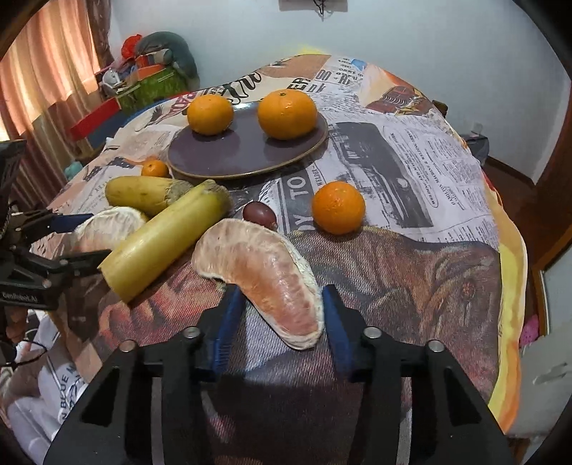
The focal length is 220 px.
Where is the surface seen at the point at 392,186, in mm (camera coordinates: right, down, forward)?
(104, -47, 182)

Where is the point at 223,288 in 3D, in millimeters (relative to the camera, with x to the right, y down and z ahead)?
(-34, 32, 131)

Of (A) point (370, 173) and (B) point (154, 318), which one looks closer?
(B) point (154, 318)

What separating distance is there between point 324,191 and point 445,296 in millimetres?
123

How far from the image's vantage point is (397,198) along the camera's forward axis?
0.17 meters

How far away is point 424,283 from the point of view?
0.447ft

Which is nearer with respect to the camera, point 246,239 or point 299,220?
point 246,239

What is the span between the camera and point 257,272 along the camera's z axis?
12.1 centimetres

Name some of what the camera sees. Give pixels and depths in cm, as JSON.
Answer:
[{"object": "round purple plate", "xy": [247, 150], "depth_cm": 23.8}, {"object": "curved pink wedge", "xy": [264, 275], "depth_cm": 11.9}, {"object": "newspaper-print cloth", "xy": [429, 171], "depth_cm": 20.9}]

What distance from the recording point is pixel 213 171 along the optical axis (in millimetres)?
208

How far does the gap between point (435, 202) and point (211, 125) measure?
0.27 m

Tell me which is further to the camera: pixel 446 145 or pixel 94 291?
pixel 446 145

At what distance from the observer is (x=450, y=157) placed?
22.0cm

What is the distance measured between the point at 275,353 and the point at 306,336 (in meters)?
0.02

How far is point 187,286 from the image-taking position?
0.441ft

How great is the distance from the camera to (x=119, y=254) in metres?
0.12

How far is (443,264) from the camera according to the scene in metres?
0.15

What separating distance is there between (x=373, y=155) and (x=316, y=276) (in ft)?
0.52
